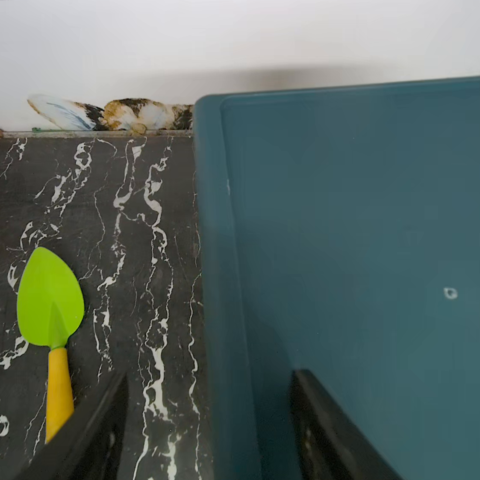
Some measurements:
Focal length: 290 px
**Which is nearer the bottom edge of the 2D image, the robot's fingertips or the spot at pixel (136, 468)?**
the spot at pixel (136, 468)

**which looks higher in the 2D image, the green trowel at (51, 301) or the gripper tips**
the green trowel at (51, 301)

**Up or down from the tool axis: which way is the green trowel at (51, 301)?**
down

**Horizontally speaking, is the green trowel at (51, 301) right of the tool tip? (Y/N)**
N

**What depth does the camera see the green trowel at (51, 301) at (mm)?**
about 319mm

